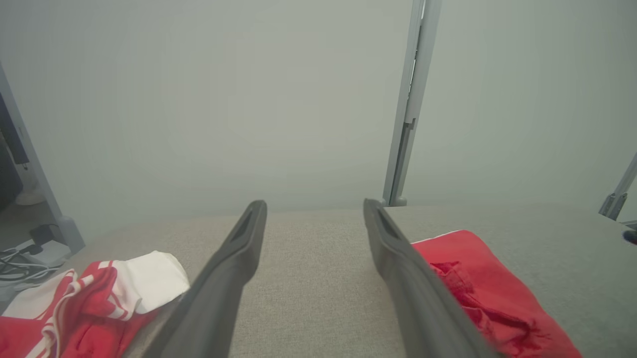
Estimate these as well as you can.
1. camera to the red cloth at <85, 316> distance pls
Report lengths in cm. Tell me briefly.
Its depth is about 20.7 centimeters.
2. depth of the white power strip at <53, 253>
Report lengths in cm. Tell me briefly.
Its depth is about 86.1 centimeters.
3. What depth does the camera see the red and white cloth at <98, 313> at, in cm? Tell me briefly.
It's roughly 20.4 centimeters from the lens.
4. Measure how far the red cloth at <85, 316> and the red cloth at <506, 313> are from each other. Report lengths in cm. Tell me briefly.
Roughly 37.1 centimeters in a straight line.
